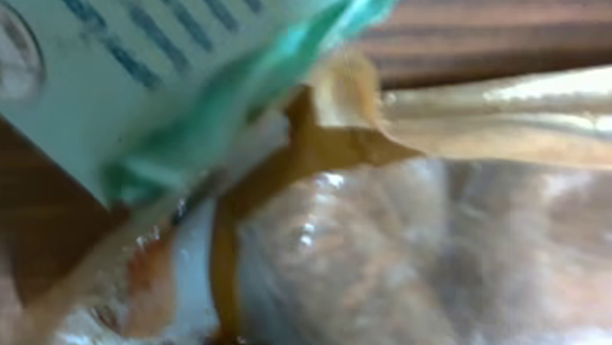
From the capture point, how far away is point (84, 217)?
0.286 ft

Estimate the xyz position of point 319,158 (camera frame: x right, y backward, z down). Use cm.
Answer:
(0.2, -8.6, -0.2)

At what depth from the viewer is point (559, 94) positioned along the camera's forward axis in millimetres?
96

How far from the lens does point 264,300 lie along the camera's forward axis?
3.61 inches

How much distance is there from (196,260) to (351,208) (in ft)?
0.084

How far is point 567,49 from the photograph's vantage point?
0.314ft

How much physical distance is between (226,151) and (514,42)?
0.161ft

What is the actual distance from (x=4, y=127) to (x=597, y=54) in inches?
3.70

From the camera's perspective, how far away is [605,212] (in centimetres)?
10.4

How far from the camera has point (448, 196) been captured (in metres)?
0.094

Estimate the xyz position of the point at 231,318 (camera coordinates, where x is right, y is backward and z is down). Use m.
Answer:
(-0.013, -0.093, 0.024)

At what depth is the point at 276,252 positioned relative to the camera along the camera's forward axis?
89 mm

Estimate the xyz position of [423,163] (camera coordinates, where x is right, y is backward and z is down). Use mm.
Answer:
(18, -90, -1)

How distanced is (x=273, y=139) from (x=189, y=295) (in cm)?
3.0

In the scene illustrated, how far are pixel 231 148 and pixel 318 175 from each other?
15 mm

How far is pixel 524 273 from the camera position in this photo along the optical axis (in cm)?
10.2

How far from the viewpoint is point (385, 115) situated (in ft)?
0.295
